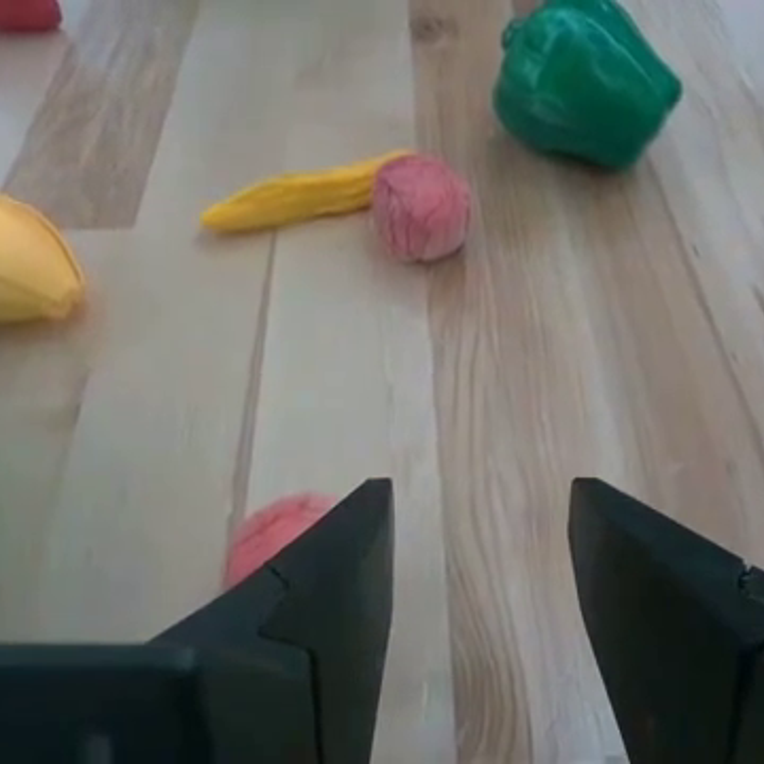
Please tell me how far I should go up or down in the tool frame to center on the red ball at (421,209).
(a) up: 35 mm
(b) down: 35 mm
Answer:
a
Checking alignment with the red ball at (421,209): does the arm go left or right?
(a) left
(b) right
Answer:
a
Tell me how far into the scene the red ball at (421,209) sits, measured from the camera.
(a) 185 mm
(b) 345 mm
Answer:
a
